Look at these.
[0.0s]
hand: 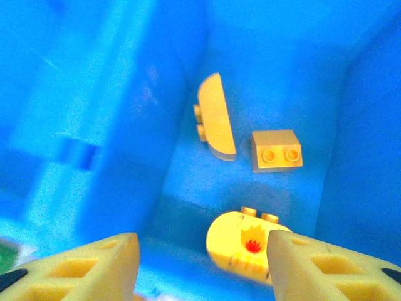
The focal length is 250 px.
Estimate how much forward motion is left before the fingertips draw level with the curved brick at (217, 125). Approx. 10.3 centimeters.
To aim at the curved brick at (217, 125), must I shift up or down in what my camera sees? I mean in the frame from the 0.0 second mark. Head up to aim at the curved brick at (217, 125).
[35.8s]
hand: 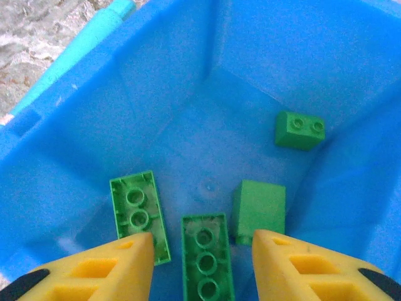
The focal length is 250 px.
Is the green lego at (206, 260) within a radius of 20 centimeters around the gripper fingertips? Yes.
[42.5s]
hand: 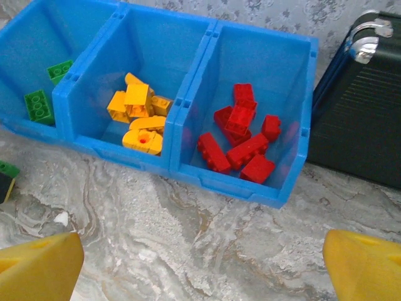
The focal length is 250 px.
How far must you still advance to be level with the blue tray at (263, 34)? About 32.7 centimeters, forward only.
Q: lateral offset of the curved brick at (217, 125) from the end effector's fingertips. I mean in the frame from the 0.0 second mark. Roughly 1.1 centimeters to the right.
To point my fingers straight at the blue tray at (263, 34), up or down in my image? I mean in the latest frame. Up in the wrist-cam view.
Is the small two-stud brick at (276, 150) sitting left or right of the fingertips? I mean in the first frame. I'm going with right.
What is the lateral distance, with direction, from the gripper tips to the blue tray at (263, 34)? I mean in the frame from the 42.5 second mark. Something like 9.2 centimeters to the right.
